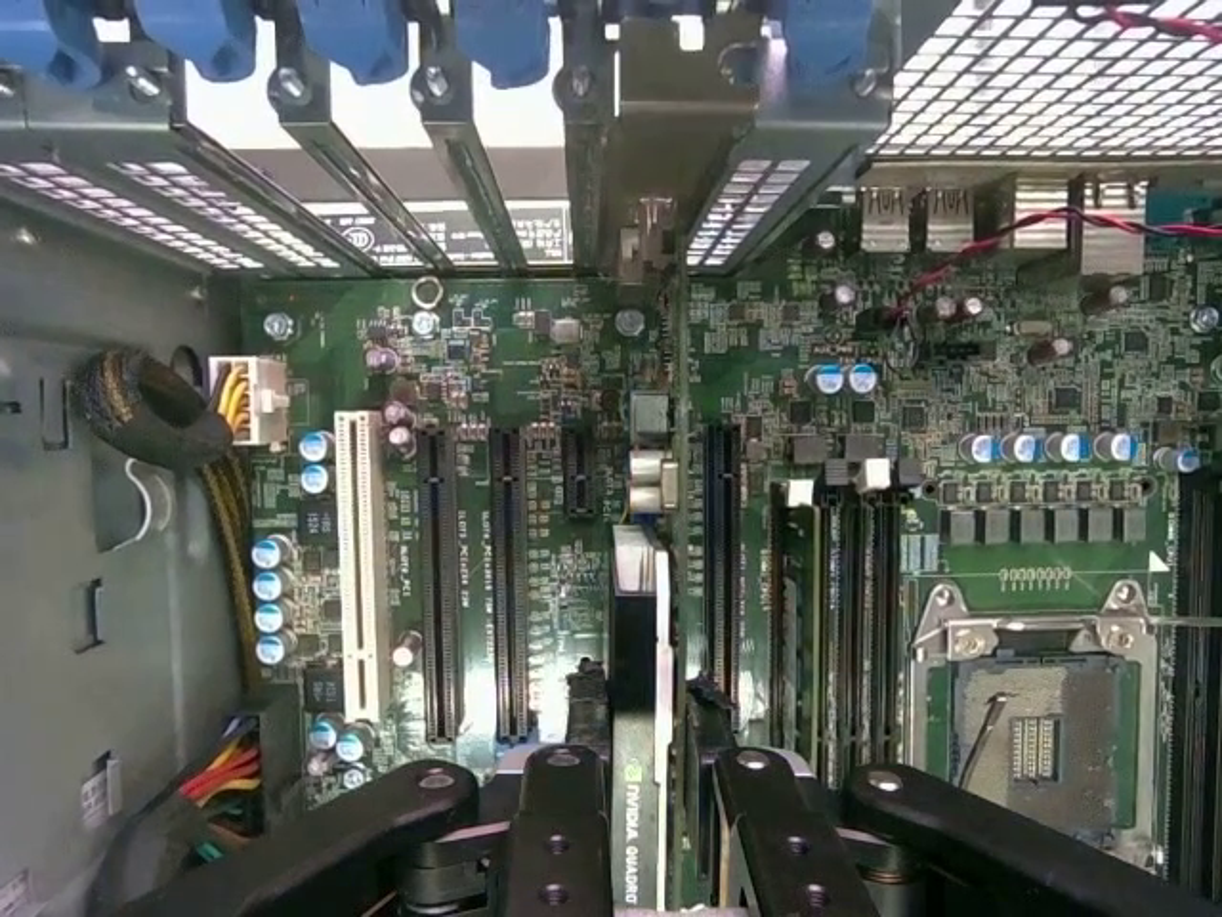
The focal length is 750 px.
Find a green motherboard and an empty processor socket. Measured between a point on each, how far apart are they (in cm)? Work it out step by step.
Green motherboard: pixel (957, 346), depth ≈ 20.9 cm
Empty processor socket: pixel (1033, 719), depth ≈ 22.4 cm
Offset across the image ≈ 11.4 cm
Depth offset = 22.4 - 20.9 = 1.5 cm
Total distance = √(offset across the image² + depth offset²) = √(11.4² + 1.5²) = 11.5 cm
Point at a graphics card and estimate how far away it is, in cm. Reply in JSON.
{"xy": [640, 705], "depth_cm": 14.0}
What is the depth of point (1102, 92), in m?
0.144
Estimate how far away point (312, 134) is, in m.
0.113
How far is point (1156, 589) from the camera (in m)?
0.225
